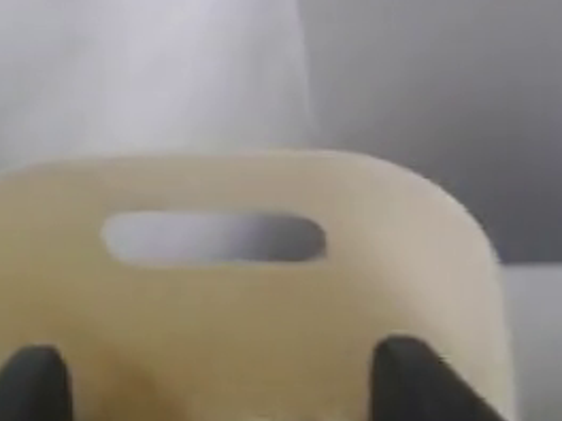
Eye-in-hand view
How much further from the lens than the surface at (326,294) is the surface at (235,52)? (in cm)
8.9 centimeters

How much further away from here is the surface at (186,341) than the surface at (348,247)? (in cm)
6.1 centimeters

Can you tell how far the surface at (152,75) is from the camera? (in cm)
45.5 centimeters

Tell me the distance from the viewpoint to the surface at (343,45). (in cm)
43.3 centimeters

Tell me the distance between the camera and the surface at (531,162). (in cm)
47.6 centimeters

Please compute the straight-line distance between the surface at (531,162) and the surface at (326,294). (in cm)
16.5 centimeters

